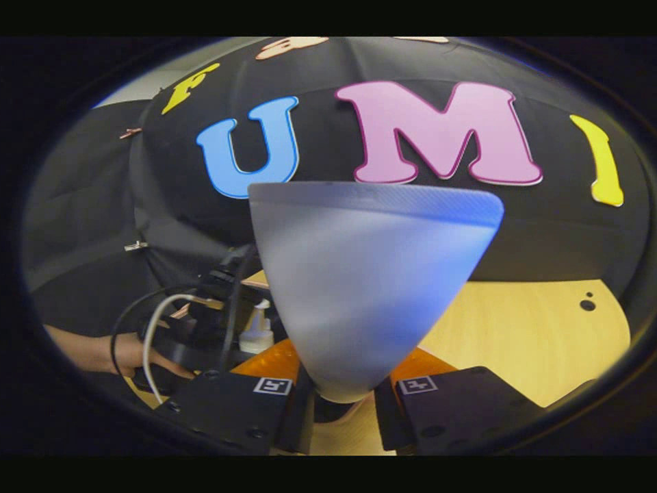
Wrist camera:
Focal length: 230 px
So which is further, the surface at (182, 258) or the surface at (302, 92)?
The surface at (182, 258).
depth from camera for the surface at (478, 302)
37.6 centimeters.
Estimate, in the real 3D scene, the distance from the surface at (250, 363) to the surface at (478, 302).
47.0 centimeters.
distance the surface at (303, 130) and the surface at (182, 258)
70.4 centimeters.
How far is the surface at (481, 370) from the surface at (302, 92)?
54.6 centimeters.
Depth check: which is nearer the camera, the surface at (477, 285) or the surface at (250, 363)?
The surface at (250, 363).
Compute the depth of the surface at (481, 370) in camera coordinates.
6.1 centimeters.
